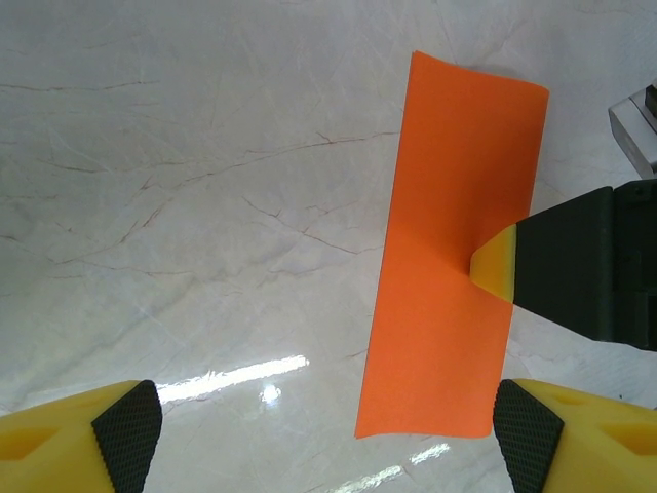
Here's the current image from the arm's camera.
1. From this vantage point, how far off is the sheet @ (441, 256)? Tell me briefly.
Looks like 9 inches.
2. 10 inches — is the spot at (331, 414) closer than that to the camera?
yes
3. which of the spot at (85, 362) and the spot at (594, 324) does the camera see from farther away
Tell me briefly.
The spot at (594, 324) is the farther one.
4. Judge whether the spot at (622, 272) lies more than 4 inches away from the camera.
yes
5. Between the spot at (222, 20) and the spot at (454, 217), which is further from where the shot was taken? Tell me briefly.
The more distant is the spot at (454, 217).
